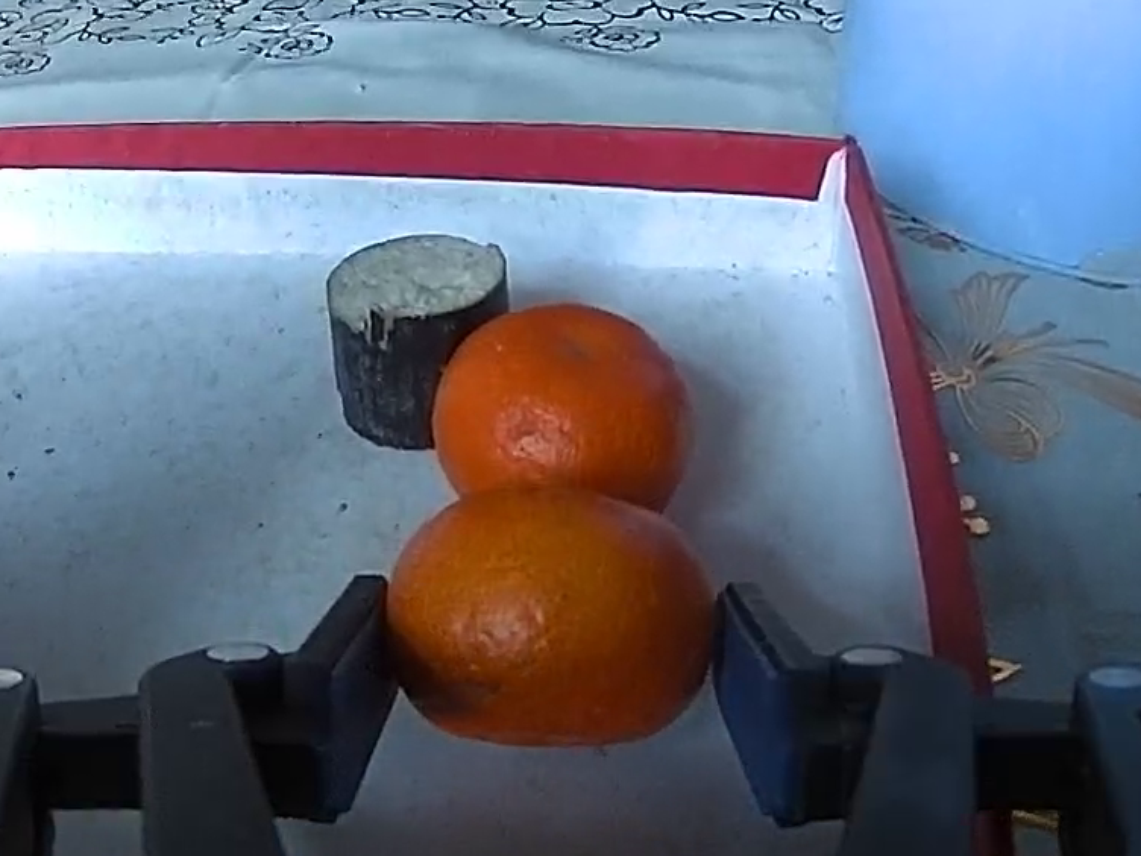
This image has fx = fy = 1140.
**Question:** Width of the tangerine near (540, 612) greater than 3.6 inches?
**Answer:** no

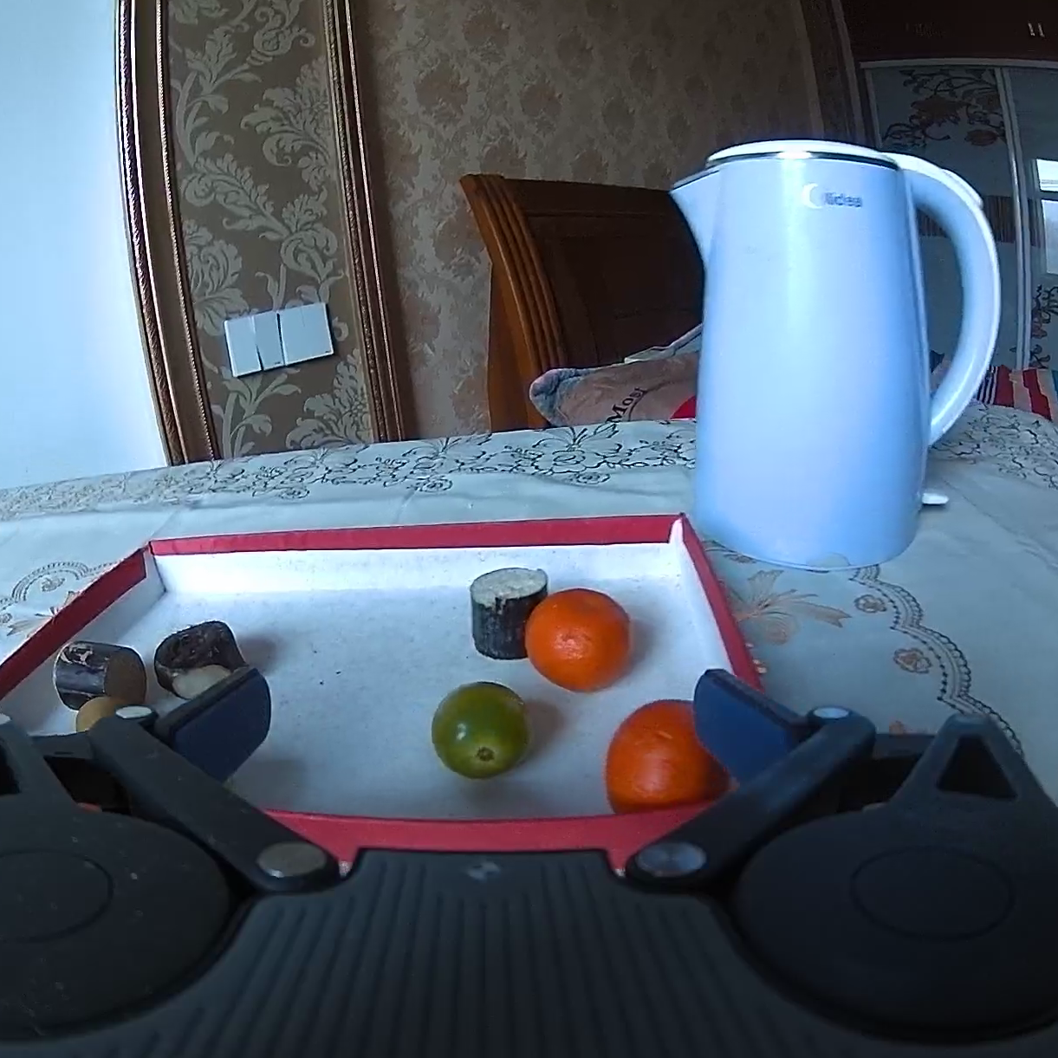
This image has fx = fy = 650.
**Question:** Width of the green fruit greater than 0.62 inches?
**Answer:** yes

